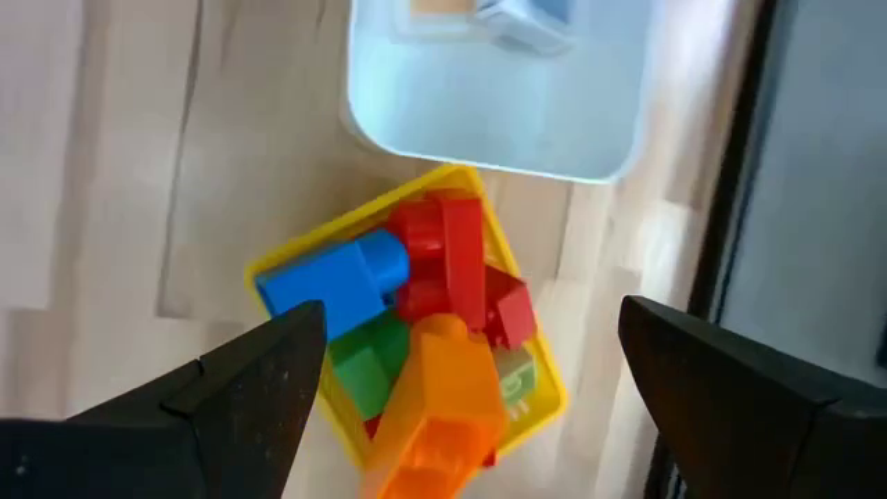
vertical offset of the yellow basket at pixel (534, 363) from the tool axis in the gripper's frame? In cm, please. 9.1 cm down
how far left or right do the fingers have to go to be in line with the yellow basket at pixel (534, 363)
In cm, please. 4.0 cm to the right
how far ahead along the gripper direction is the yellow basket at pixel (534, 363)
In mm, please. ~112 mm
